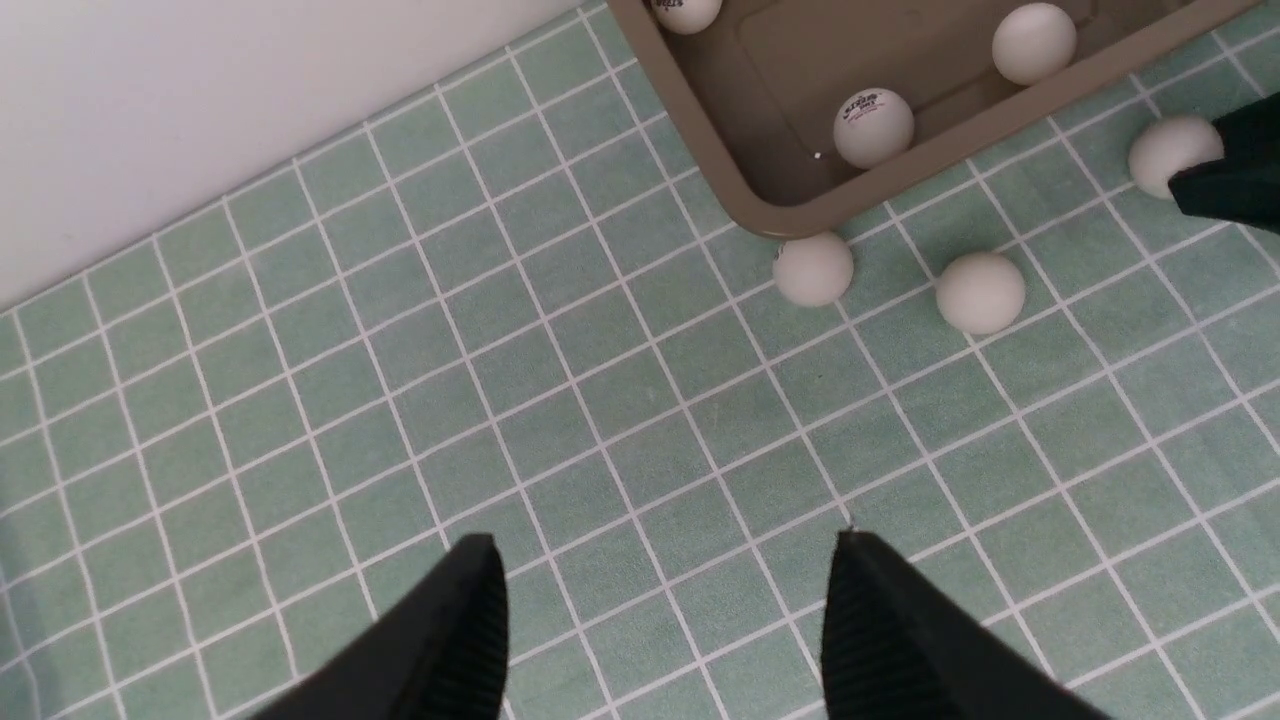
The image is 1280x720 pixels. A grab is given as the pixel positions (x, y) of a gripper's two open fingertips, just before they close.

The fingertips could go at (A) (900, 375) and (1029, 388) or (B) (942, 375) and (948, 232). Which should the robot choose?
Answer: B

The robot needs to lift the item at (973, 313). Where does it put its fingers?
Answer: [[918, 274], [1032, 334]]

